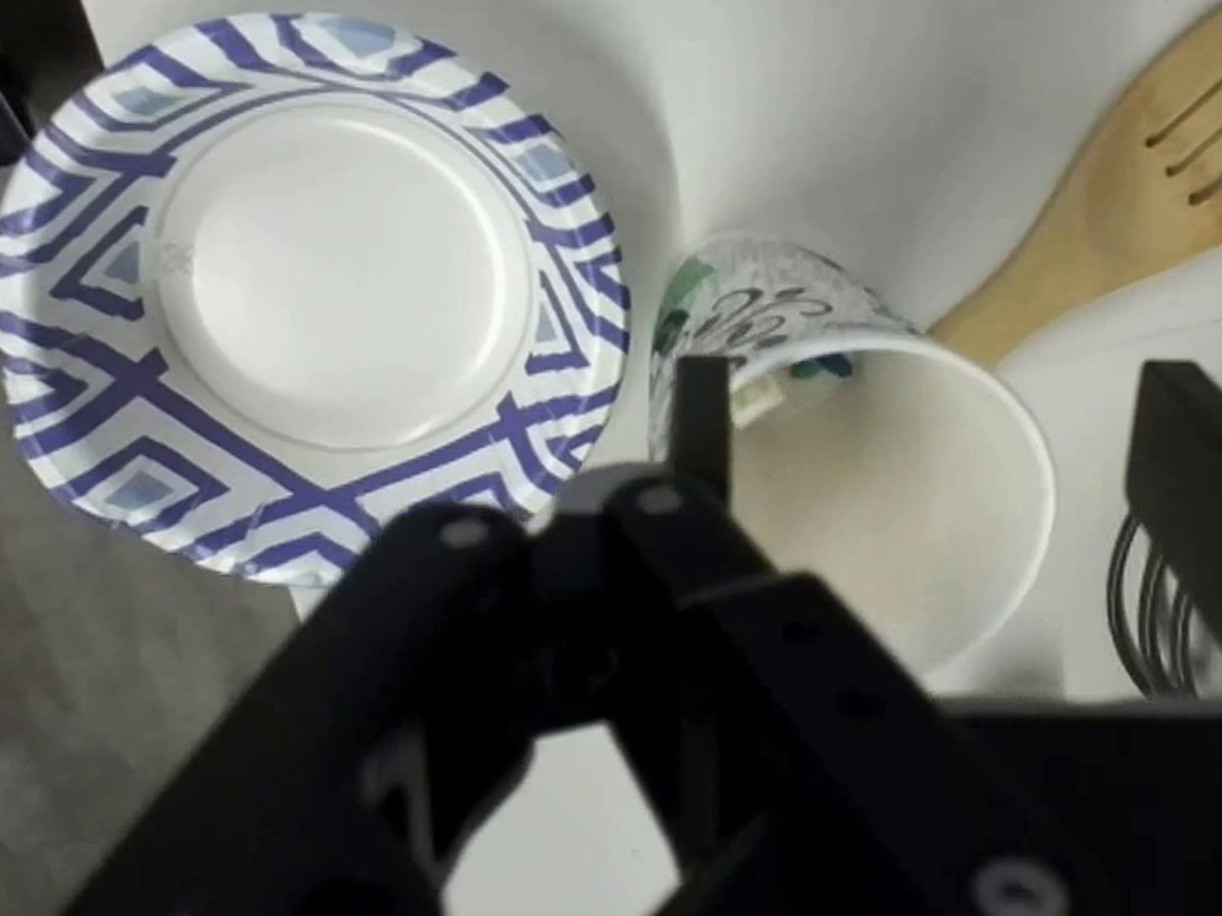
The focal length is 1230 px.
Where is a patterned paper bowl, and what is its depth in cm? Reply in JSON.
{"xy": [343, 273], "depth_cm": 33.0}
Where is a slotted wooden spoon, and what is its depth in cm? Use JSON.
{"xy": [1129, 189], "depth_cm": 36.5}
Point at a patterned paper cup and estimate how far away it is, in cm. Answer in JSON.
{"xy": [878, 480], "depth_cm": 33.4}
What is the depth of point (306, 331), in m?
0.334
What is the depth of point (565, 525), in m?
0.127
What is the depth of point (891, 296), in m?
0.370
